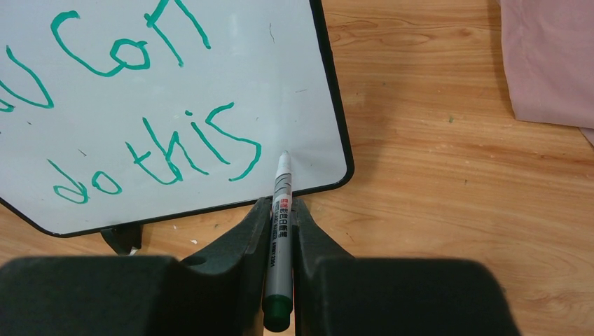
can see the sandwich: No.
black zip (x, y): Black zip not visible.
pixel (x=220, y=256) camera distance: 78 millimeters.
